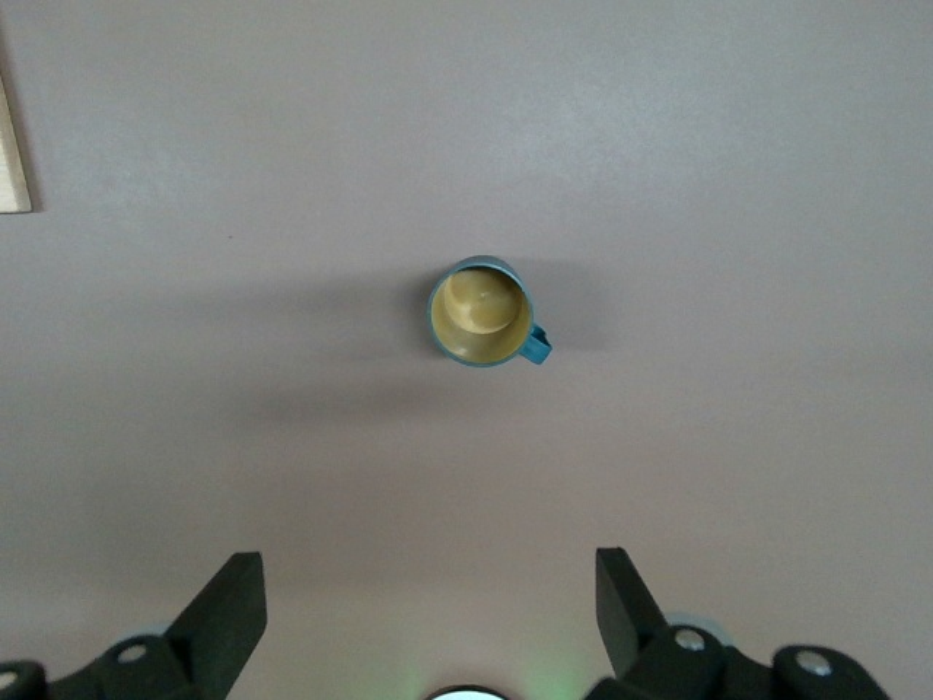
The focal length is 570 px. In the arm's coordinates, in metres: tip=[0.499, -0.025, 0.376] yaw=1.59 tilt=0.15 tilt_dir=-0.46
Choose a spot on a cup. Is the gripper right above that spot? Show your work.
Cup: pixel (478, 312)
Spot straight below the gripper: (482, 316)
Error right in the image ≈ -0.004 m
Error up in the image ≈ 0.003 m
Image right, in the arm's axes = (cos(yaw), sin(yaw)) = (cos(1.59), sin(1.59)) = (-0.019, 1.000)
Image up, in the arm's axes = (-sin(yaw), cos(yaw)) = (-1.000, -0.019)
Move = error right × image right + error up × image up = -0.004 × (-0.019, 1.000) + 0.003 × (-1.000, -0.019) = (-0.003, -0.004) m
Goal = tip + move = (0.499, -0.025) + (-0.003, -0.004) = (0.496, -0.029) m
Length of the move = √((-0.003)² + (-0.004)²) = 0.005 m
Lined up (within 0.02 m)? 0.005 < 0.02, so yes
